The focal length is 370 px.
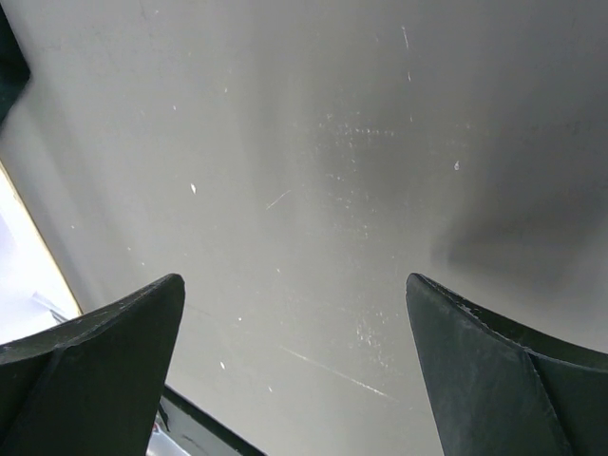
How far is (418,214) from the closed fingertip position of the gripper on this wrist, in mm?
58

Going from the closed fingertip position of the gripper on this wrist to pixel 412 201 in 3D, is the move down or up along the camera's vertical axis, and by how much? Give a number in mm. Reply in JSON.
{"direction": "up", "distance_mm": 32}

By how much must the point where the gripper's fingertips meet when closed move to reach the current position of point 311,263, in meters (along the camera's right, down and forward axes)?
(0.008, -0.002, 0.058)

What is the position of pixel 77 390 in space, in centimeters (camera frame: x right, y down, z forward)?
(-4.8, 3.4, 7.8)

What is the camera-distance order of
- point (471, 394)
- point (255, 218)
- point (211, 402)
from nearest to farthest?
point (471, 394) < point (255, 218) < point (211, 402)

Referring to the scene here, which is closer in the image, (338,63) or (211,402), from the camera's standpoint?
(338,63)

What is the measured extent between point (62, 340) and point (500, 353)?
97mm

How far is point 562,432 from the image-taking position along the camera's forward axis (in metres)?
0.063

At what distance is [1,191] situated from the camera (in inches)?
20.20

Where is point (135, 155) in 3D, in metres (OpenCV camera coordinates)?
(-0.123, -0.055, 0.270)

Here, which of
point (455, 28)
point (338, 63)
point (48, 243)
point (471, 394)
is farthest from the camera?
point (48, 243)

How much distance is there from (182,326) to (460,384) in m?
0.311

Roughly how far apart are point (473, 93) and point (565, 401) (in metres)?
0.095

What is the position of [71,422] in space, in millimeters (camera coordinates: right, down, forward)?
(-48, 39, 76)

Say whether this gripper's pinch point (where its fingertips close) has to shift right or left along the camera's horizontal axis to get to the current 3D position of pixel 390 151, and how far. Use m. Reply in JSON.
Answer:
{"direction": "right", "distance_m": 0.038}

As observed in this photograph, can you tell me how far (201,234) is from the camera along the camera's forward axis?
26.3 centimetres

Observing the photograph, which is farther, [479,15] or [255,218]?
[255,218]

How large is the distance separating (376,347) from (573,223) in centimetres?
11.8

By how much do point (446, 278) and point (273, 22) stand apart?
0.130 metres

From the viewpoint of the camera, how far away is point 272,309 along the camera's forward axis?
252 mm

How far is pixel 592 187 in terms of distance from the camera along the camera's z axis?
0.112 m

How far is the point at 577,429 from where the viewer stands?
0.061 meters

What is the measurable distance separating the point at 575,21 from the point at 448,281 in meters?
0.099

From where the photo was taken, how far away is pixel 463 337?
9.9cm

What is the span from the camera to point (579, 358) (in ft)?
0.232

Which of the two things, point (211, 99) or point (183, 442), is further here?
point (183, 442)

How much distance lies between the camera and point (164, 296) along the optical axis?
127mm
